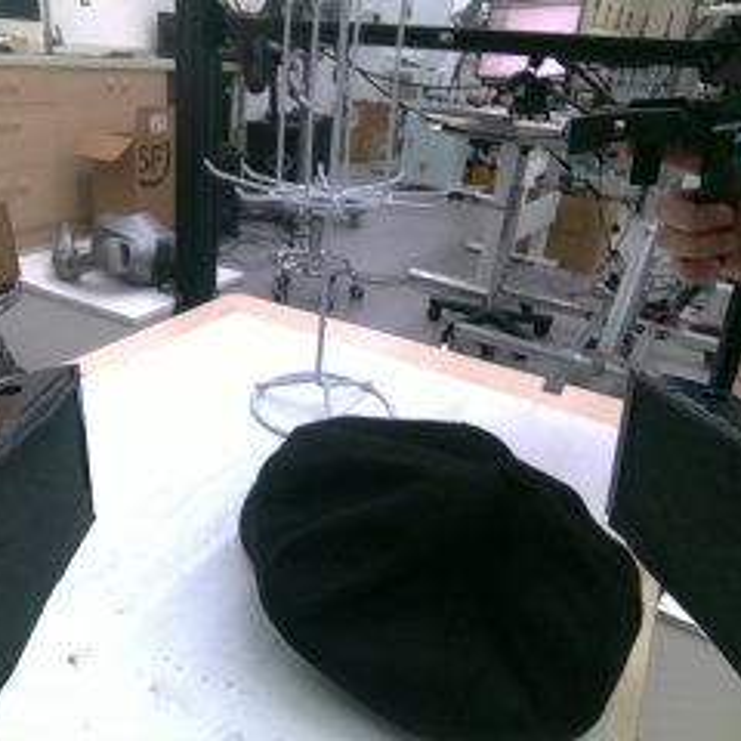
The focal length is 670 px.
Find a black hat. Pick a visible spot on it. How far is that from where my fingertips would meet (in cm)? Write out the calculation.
Where the fingertips would meet: pixel (341, 415), depth ≈ 11.4 cm
Black hat: pixel (449, 581), depth ≈ 34.6 cm
Ahead = object depth − fingertip depth = 34.6 − 11.4 = 23.2 cm
Right of the fingertips ≈ 7.6 cm
Down from the fingertips ≈ 10.2 cm
Straight-line distance = √(ahead² + right² + down²) = √(23.2² + 7.6² + 10.2²) = 26.5 cm
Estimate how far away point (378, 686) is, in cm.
33.2
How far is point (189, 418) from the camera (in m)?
0.616
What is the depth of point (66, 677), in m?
0.358
